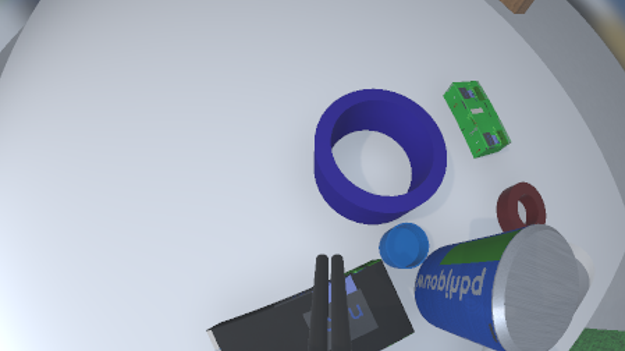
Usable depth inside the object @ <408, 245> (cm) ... 1.6 cm
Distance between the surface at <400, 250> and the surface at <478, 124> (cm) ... 14.1 cm
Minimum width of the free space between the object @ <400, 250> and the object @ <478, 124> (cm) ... 10.5 cm
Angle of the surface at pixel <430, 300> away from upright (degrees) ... 0°
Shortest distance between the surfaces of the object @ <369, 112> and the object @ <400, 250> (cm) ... 0.5 cm
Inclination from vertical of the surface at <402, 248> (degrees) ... 90°
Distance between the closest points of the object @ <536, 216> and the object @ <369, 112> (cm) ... 8.5 cm
